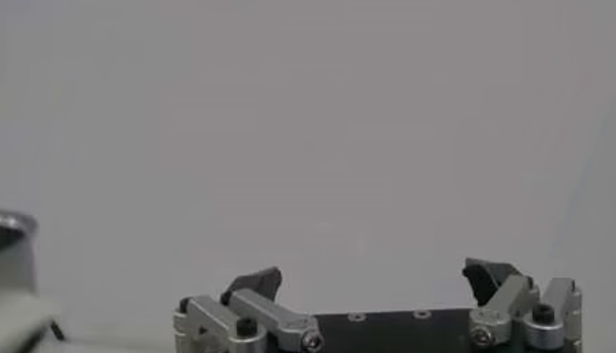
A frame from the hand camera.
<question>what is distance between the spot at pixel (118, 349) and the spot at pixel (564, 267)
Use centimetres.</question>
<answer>54.7</answer>
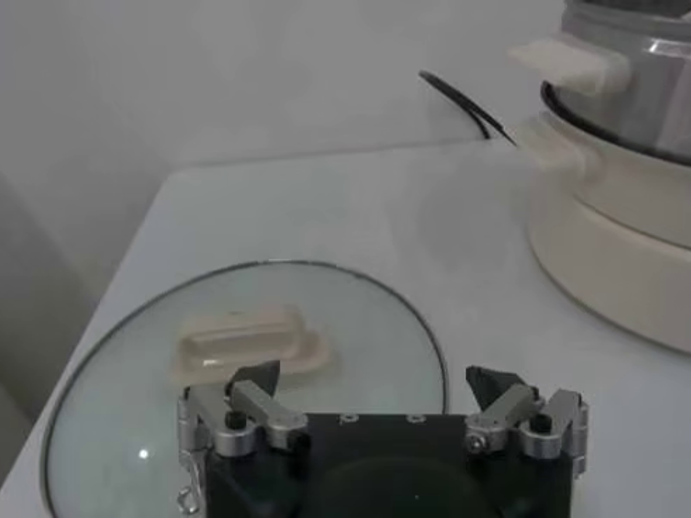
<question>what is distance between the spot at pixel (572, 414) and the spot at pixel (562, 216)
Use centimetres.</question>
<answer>25.8</answer>
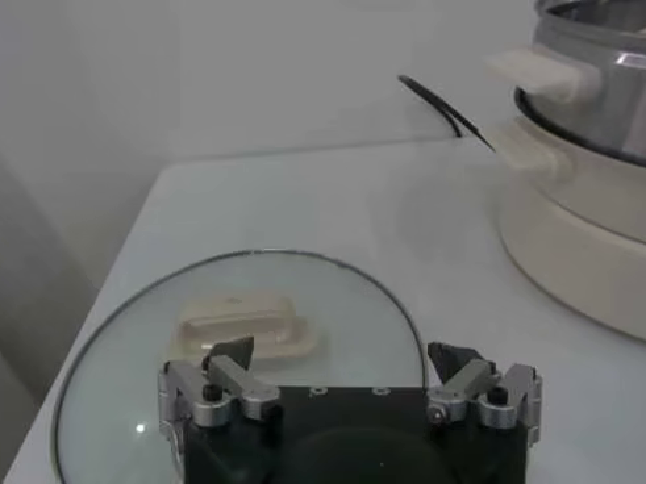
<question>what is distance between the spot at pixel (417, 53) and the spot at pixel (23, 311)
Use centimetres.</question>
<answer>80.1</answer>
